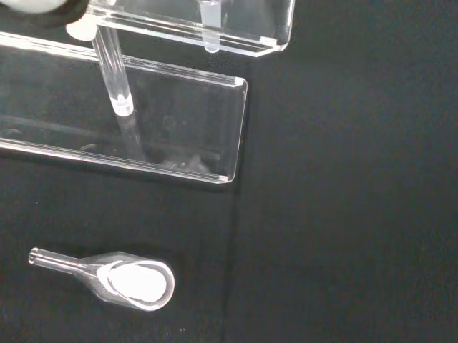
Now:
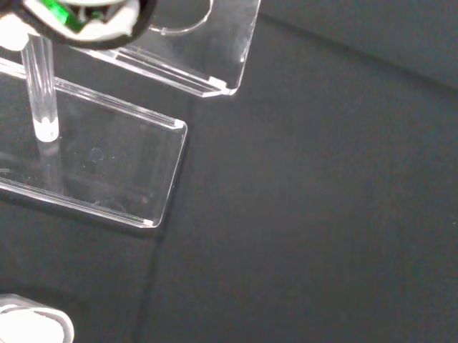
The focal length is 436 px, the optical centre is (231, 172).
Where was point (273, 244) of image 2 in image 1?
[344, 185]
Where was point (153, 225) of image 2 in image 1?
[228, 180]
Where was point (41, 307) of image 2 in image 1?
[143, 260]
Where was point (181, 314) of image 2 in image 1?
[264, 256]
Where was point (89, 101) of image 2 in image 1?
[154, 72]
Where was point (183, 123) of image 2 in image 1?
[243, 80]
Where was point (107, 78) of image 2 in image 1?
[167, 48]
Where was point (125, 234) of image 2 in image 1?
[204, 191]
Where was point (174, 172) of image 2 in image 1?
[240, 128]
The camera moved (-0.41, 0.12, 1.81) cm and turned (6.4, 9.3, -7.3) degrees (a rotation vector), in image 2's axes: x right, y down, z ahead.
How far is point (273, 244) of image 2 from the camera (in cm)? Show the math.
In image 1: (344, 185)
Lens distortion: small
Corrected for the turn = (344, 185) rotated by (-6.4, -9.3, 7.3) degrees = (266, 243)
Shift in x = 266 - 273 = -7 px, too small to triangulate
Depth by eye: about 36.3 cm
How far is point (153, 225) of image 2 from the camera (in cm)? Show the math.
In image 1: (228, 180)
Lens distortion: small
Corrected for the turn = (228, 180) rotated by (-6.4, -9.3, 7.3) degrees = (152, 224)
Shift in x = 152 - 153 = -1 px, too small to triangulate
Depth by eye: about 33.5 cm
